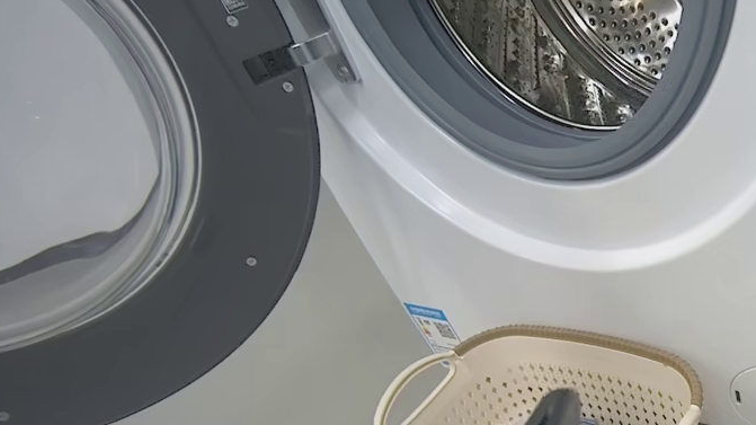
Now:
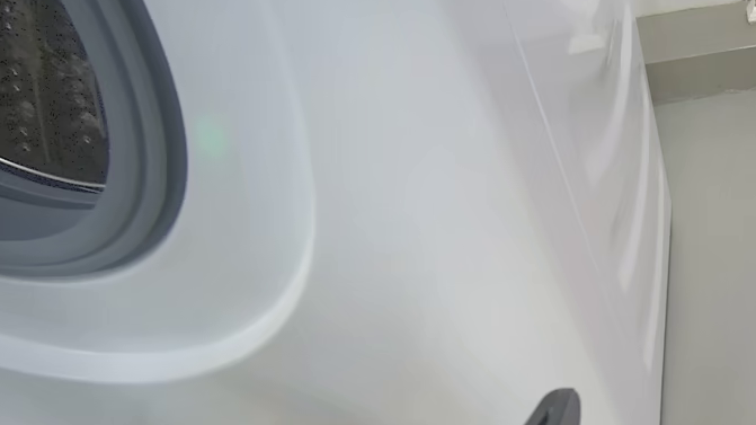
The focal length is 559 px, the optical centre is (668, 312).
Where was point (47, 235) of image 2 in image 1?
[551, 148]
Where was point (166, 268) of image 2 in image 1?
[624, 189]
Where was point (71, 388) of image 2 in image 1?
[503, 260]
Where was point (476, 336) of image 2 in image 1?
out of view
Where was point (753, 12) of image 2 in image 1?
out of view
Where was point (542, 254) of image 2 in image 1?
out of view
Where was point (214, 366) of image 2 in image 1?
[618, 268]
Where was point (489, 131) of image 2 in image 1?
out of view
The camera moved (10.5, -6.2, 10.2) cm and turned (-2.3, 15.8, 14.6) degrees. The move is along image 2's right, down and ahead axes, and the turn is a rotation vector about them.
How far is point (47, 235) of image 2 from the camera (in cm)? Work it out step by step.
In image 1: (551, 148)
Lens distortion: too large to triangulate
Estimated depth: about 29.7 cm
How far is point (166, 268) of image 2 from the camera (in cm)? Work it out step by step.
In image 1: (624, 189)
Lens distortion: too large to triangulate
Estimated depth: about 30.6 cm
